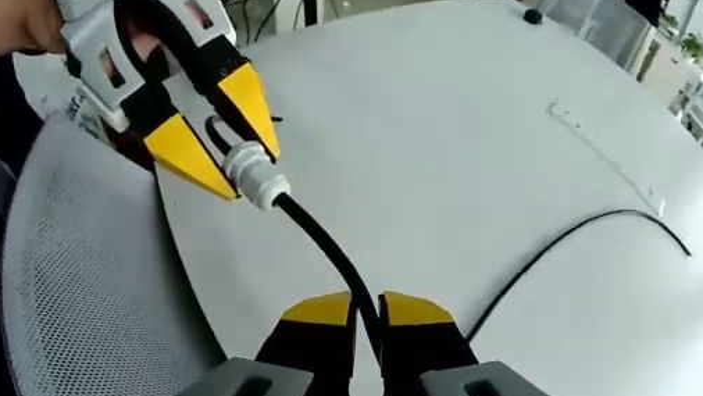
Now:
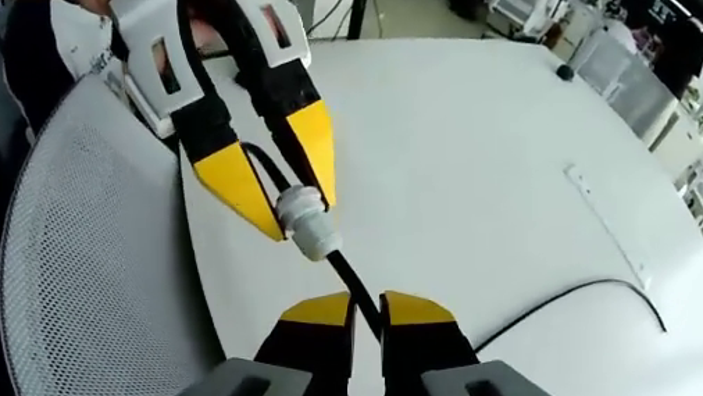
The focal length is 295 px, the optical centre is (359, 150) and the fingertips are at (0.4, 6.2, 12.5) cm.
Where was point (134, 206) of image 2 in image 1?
[118, 224]
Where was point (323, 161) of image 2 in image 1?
[258, 115]
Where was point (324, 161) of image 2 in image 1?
[259, 115]
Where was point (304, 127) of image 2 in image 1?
[236, 88]
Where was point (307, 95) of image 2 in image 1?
[233, 60]
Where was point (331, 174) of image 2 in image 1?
[269, 125]
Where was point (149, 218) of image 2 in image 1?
[134, 233]
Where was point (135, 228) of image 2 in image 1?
[122, 247]
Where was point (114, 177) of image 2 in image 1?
[95, 202]
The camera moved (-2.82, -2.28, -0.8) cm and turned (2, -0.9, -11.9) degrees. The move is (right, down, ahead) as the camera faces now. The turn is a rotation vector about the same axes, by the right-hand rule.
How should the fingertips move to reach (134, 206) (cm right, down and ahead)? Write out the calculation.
In image 1: (118, 224)
Lens distortion: too large to triangulate
Depth ≈ 22.9 cm
Right of the camera ≈ -22.7 cm
Down from the camera ≈ 5.6 cm
Offset = (right, down, depth) - fingertips = (-22.7, 5.6, 22.9) - (0.4, 6.2, 12.5) = (-23.1, -0.6, 10.4) cm
If I closed now, would that point be between the fingertips? no
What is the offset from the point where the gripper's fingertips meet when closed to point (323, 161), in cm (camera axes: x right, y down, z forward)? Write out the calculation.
In image 1: (258, 115)
Lens distortion: small
With the camera's turn undone = (258, 115) rotated by (-2, 0.9, 11.9) degrees = (272, 106)
Shift in y = 106 - 161 = -55 px
Pixels from centre = 106 - 150 = -44 px
Depth = (focal length · move down - pixels from centre · move ahead) / shift = (295 · (-2.28) - (-44) · (-0.8)) / (-55) = (-672.6 - 35.2) / (-55) = -707.8 / (-55) = 12.9 cm
Right of the camera = (x - centre x) · depth / focal length = (323 - 359) · 12.9 / 295 = -1.6 cm
Down from the camera = (y - centre y) · depth / focal length = (161 - 150) · 12.9 / 295 = 0.5 cm
Offset = (right, down, depth) - fingertips = (-1.6, 0.5, 12.9) - (0.4, 6.2, 12.5) = (-2.0, -5.7, 0.4) cm
If I closed now, would that point be between the fingertips? no
